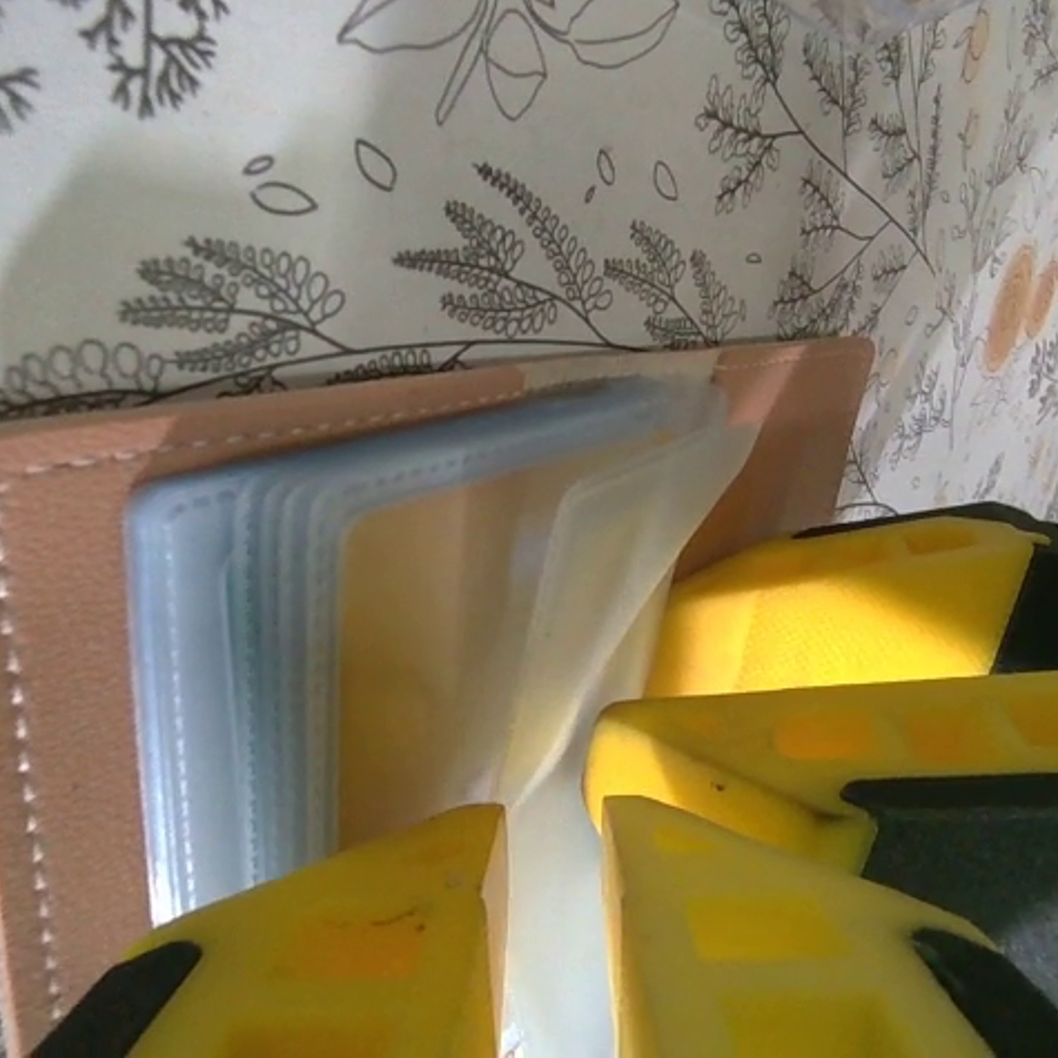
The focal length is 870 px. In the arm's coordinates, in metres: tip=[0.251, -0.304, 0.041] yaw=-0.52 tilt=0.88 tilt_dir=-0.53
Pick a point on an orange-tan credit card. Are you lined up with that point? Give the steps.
Orange-tan credit card: pixel (410, 635)
Spot straight below the gripper: (446, 775)
Error right in the image ≈ -0.003 m
Error up in the image ≈ 0.022 m
Image right, in the arm's axes = (cos(yaw), sin(yaw)) = (cos(-0.52), sin(-0.52)) = (0.868, -0.497)
Image up, in the arm's axes = (-sin(yaw), cos(yaw)) = (0.497, 0.868)
Move = error right × image right + error up × image up = -0.003 × (0.868, -0.497) + 0.022 × (0.497, 0.868) = (0.008, 0.021) m
Target = tip + move = (0.251, -0.304) + (0.008, 0.021) = (0.259, -0.283) m
Distance to move = √(0.008² + 0.021²) = 0.022 m
Lined up (within 0.02 m)? 0.022 ≥ 0.02, so no
